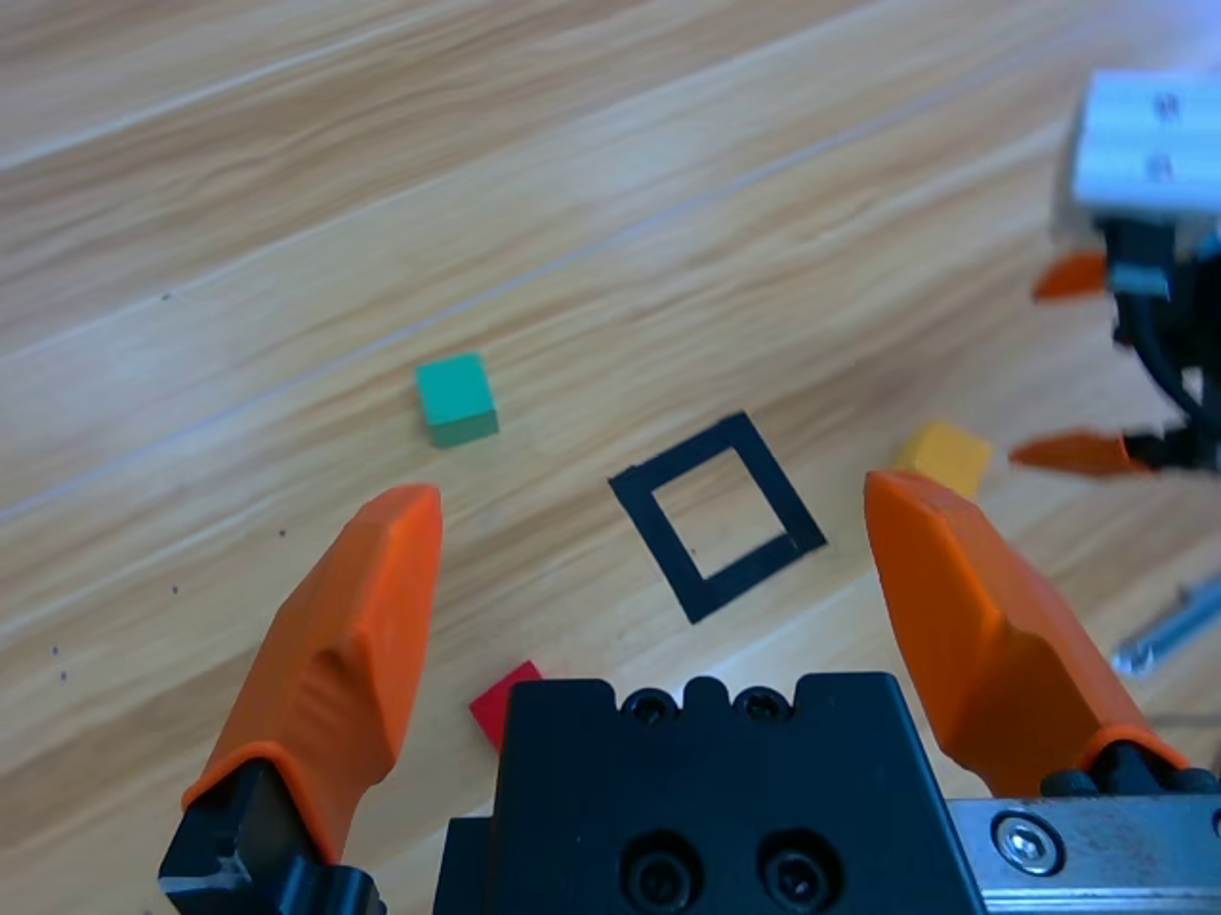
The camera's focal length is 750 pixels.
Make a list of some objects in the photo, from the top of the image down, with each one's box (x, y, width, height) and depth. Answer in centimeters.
green cube: [416, 353, 82, 95]; 44.2 cm
black square frame: [609, 412, 217, 211]; 47.4 cm
yellow cube: [895, 421, 97, 77]; 45.0 cm

